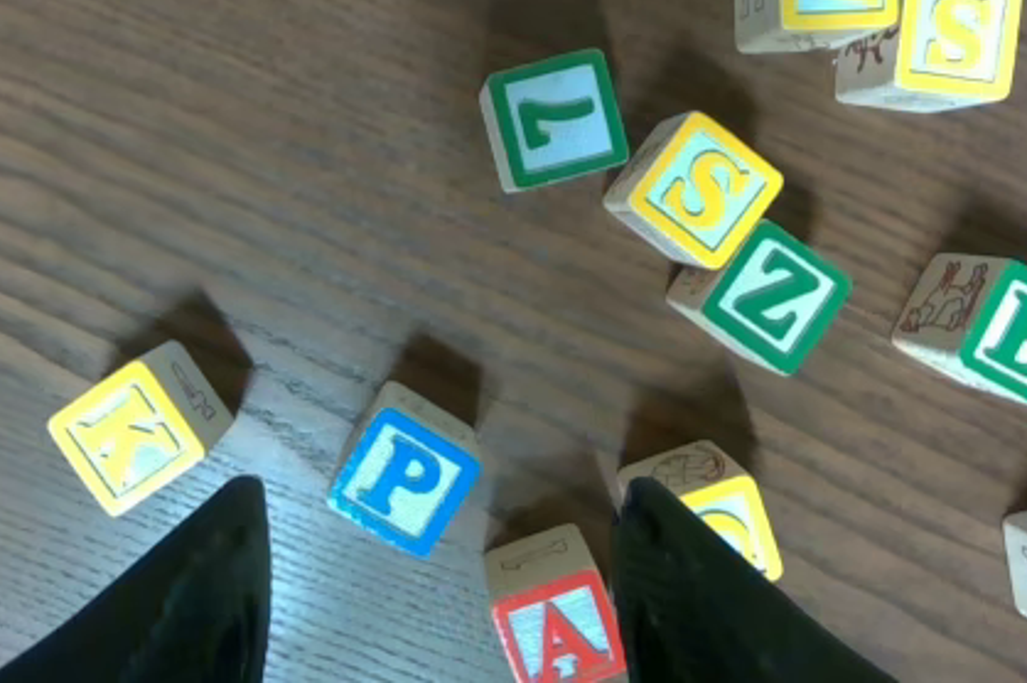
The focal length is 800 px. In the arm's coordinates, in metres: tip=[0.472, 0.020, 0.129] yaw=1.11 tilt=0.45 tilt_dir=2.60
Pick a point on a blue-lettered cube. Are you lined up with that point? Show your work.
Blue-lettered cube: pixel (411, 453)
Where the gripper would land: (414, 353)
Error right in the image: about -0.001 m
Error up in the image: about -0.021 m
Image right, in the arm's axes = (cos(yaw), sin(yaw)) = (cos(1.11), sin(1.11)) = (0.445, 0.896)
Image up, in the arm's axes = (-sin(yaw), cos(yaw)) = (-0.896, 0.445)
Move = error right * image right + error up * image up = -0.001 * (0.445, 0.896) + (-0.021) * (-0.896, 0.445) = (0.018, -0.010) m
New position = tip + move = (0.472, 0.020) + (0.018, -0.010) = (0.490, 0.010) m
Distance to move = sqrt(0.018^2 + (-0.010)^2) = 0.021 m
Lined up (within 0.02 m)? 0.021 >= 0.02, so no
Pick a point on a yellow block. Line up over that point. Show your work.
Yellow block: pixel (121, 433)
Where the gripper would land: (414, 353)
Error right in the image: about -0.074 m
Error up in the image: about -0.017 m
Image right, in the arm's axes = (cos(yaw), sin(yaw)) = (cos(1.11), sin(1.11)) = (0.445, 0.896)
Image up, in the arm's axes = (-sin(yaw), cos(yaw)) = (-0.896, 0.445)
Move = error right * image right + error up * image up = -0.074 * (0.445, 0.896) + (-0.017) * (-0.896, 0.445) = (-0.018, -0.074) m
New position = tip + move = (0.472, 0.020) + (-0.018, -0.074) = (0.454, -0.054) m
Distance to move = sqrt((-0.018)^2 + (-0.074)^2) = 0.076 m
Lined up to begin with (within 0.02 m)? 0.076 >= 0.02, so no
